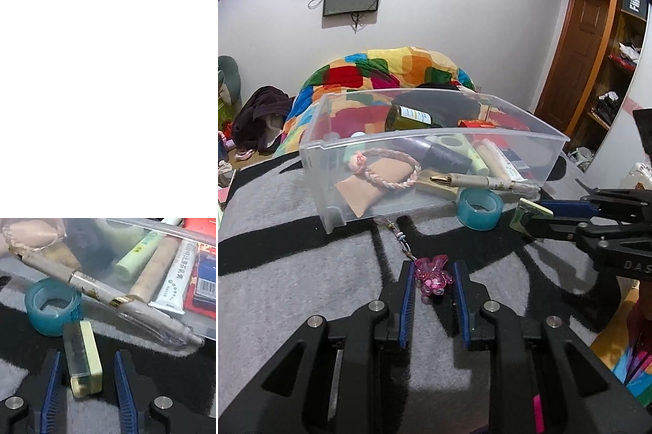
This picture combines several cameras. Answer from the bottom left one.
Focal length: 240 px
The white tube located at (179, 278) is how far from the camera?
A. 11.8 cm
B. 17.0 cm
A. 11.8 cm
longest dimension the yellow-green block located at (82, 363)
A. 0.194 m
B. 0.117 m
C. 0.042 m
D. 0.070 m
C. 0.042 m
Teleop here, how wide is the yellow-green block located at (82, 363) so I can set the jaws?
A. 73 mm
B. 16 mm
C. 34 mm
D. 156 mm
B. 16 mm
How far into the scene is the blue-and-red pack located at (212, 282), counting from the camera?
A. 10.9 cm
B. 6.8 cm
A. 10.9 cm
